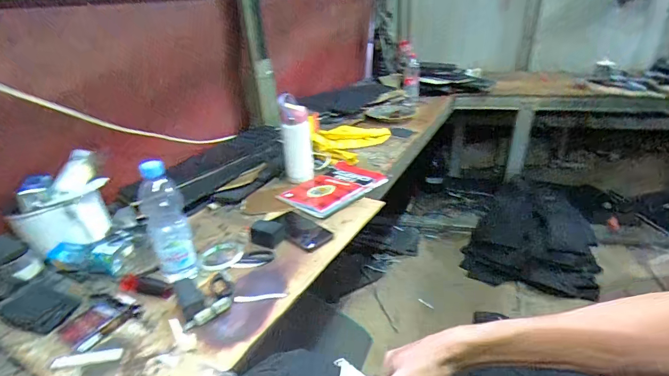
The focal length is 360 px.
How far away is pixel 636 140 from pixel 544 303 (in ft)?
4.27

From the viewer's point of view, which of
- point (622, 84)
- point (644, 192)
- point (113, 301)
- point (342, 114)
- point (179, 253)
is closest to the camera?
point (113, 301)

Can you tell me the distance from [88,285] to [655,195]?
286.1 cm

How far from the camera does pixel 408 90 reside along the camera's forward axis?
5.577 feet

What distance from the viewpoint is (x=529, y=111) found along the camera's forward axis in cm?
180.0

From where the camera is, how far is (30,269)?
25.29 inches

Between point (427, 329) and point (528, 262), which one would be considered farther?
point (528, 262)

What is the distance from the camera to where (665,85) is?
5.513 ft

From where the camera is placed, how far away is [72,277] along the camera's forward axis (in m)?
0.69

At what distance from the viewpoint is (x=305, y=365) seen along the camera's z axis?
0.49 meters

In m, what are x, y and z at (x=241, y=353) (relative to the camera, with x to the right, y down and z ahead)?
(-0.140, 0.251, 0.544)

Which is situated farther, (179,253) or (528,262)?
(528,262)

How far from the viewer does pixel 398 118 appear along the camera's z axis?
138.4 cm

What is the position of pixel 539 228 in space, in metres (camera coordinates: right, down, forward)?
(1.055, 0.209, 1.850)

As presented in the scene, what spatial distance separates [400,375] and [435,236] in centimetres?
172.9

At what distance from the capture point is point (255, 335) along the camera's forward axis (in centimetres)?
56.5

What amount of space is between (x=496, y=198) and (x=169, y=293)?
2.16 metres

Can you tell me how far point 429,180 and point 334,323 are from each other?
4.165ft

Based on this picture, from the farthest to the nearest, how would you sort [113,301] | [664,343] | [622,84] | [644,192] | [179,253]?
[644,192] → [622,84] → [179,253] → [113,301] → [664,343]

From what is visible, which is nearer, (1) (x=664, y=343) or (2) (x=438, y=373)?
(1) (x=664, y=343)

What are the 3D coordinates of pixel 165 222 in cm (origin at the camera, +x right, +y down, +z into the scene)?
(-30.6, 6.2, 65.1)

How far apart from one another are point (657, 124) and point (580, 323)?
7.891 feet

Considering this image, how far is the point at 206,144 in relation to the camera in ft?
3.52
